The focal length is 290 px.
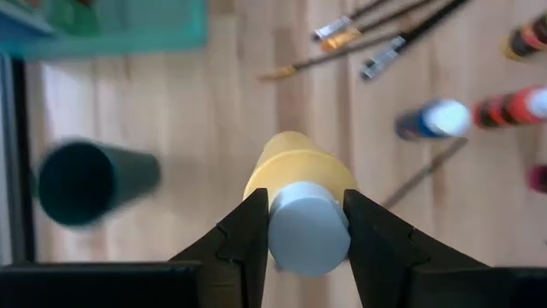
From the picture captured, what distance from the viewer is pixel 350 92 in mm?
343

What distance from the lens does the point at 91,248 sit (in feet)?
1.235

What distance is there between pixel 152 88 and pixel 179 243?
0.646 feet

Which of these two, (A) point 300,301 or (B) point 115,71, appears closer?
(A) point 300,301

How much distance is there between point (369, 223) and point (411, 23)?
0.336m

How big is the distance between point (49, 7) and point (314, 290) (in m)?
0.422

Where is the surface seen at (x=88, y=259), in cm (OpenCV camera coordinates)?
(-23.9, 13.7, 37.8)

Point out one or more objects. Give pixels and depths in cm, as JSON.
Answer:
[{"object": "yellow paint bottle", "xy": [296, 169], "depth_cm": 12.0}]

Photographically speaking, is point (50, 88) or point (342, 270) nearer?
point (342, 270)

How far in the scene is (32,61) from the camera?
383 mm

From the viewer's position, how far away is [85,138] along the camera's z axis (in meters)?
0.378

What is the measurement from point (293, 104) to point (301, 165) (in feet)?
0.785

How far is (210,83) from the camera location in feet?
1.185

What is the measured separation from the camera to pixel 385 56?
13.21 inches

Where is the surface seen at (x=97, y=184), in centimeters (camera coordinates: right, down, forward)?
(-19.5, 3.4, 32.5)

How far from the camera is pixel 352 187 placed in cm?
12.3

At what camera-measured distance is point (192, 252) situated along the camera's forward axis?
0.208ft
